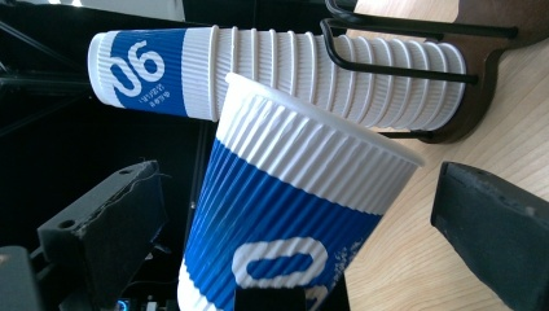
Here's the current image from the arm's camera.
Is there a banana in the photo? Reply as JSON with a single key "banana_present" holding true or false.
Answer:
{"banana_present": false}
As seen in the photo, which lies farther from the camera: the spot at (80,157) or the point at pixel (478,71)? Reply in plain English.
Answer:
Measured from the camera, the farther of the spot at (80,157) and the point at pixel (478,71) is the spot at (80,157).
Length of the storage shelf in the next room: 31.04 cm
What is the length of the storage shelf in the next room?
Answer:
31.04 cm
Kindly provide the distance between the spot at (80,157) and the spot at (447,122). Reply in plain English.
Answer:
The direct distance between the spot at (80,157) and the spot at (447,122) works out to 157.9 cm.
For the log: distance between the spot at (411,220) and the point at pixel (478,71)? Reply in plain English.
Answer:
The vector from the spot at (411,220) to the point at pixel (478,71) has a length of 16.9 cm.
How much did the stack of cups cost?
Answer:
The photo can't tell.
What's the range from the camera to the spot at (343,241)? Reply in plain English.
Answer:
The camera's distance to the spot at (343,241) comes out to 7.7 cm.
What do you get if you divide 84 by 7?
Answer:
Dividing 84 by 7 gives 12.
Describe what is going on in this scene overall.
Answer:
A paper cup with a ribbed surface and a blue band is close to the camera, between two dark gripper fingers. Behind it, a stack of similar cups lies sideways in the picture, next to a black wire frame on a dark brown base. A light wood-like surface is on the right, and the left side is mostly dark.
